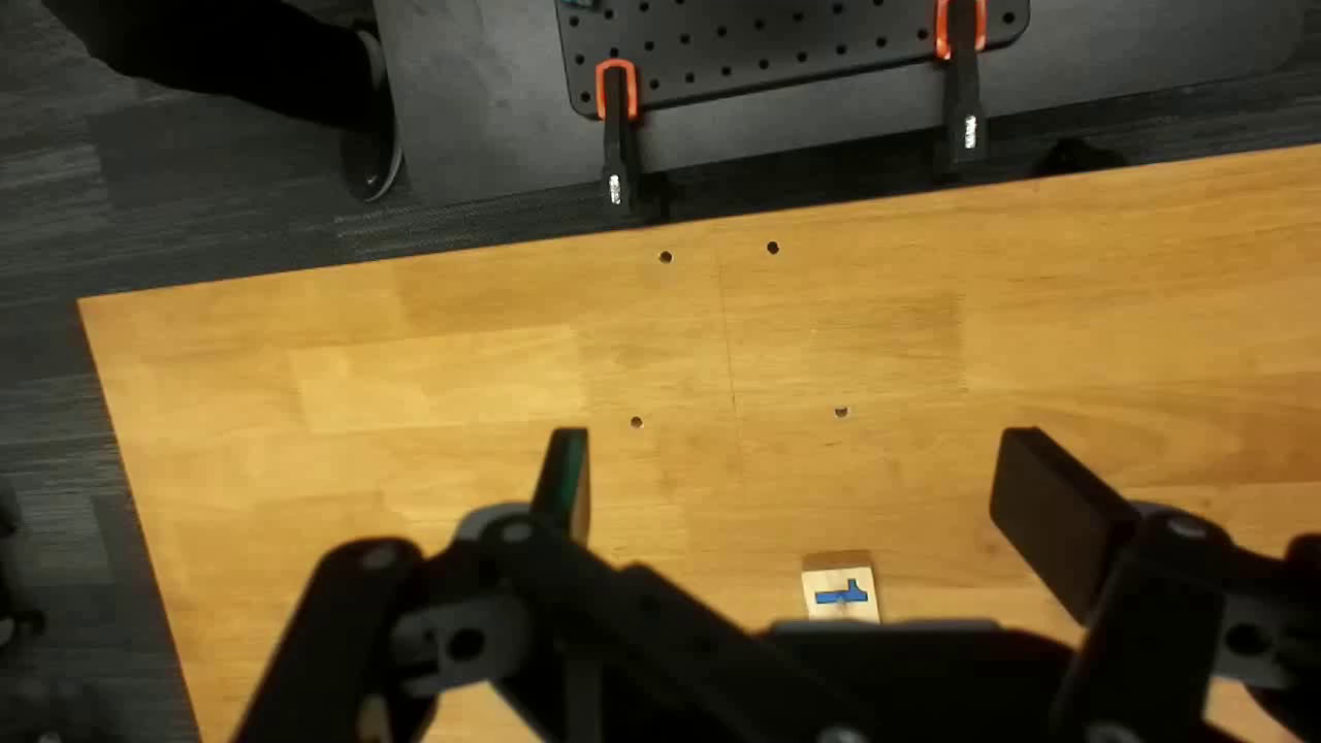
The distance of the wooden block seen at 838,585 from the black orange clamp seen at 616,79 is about 42.0 cm.
